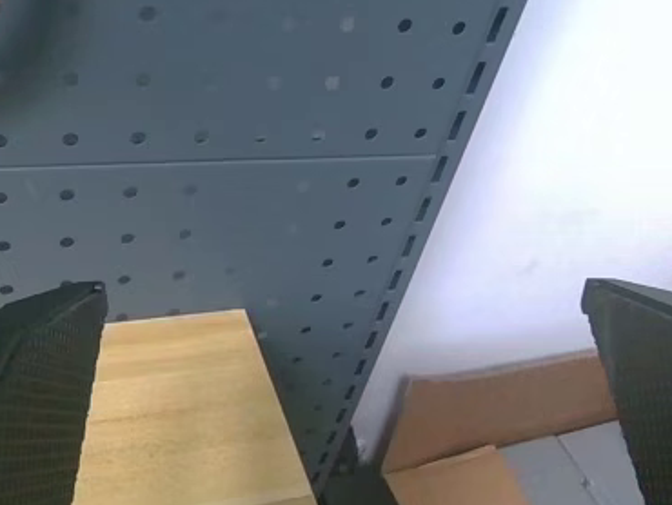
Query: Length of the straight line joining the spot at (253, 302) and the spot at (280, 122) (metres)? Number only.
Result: 0.109
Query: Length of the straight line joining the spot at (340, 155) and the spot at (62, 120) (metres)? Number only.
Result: 0.116
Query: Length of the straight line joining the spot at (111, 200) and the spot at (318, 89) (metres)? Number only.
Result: 0.091
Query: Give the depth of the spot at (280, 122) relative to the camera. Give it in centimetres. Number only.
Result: 27.7
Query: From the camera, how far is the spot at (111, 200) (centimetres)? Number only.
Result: 27.2
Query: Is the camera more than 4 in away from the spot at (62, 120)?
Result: yep
